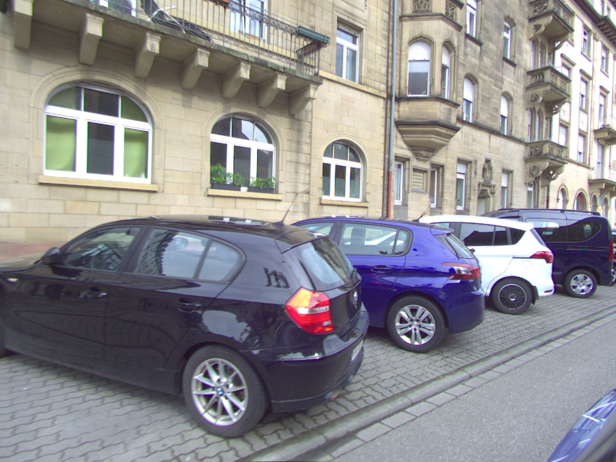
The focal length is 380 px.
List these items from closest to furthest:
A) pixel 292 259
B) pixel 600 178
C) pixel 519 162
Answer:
pixel 292 259
pixel 519 162
pixel 600 178

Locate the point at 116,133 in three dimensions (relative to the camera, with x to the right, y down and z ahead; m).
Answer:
(-4.01, -1.97, 7.76)

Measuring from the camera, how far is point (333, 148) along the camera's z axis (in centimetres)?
1525

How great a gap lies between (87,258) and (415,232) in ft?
11.6

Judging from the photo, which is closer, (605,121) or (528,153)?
(528,153)

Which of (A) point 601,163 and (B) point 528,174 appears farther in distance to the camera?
(A) point 601,163

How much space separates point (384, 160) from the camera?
1343cm

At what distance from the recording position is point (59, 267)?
316 centimetres

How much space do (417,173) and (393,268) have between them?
1137 centimetres

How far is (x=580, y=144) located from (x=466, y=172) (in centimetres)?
1426

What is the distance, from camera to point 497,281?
6.73 meters

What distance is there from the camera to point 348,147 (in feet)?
41.5

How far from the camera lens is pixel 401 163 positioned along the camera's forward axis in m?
14.8

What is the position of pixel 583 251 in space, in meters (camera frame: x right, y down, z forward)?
(5.85, 0.41, 8.47)

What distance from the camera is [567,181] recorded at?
24673mm

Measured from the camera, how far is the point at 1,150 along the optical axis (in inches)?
249

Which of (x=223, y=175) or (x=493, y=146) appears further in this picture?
(x=493, y=146)

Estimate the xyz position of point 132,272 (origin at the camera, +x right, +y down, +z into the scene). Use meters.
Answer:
(-1.35, 0.31, 2.88)

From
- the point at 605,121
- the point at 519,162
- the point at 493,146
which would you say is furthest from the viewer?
the point at 605,121

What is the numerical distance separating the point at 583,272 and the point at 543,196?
52.9 ft

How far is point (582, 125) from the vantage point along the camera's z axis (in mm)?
26467

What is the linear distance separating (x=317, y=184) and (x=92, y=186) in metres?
6.22

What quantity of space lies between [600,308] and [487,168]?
12.5 metres
